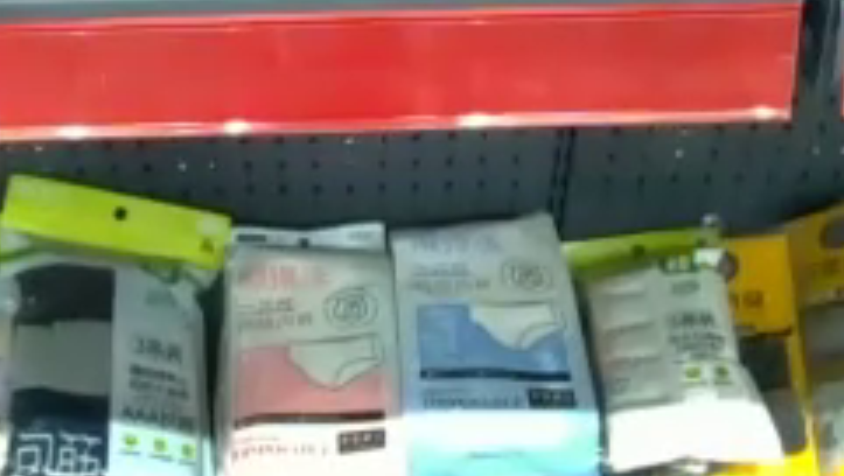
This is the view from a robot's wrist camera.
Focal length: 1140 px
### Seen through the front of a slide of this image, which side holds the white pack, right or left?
Right.

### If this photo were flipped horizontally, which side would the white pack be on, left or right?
Left.

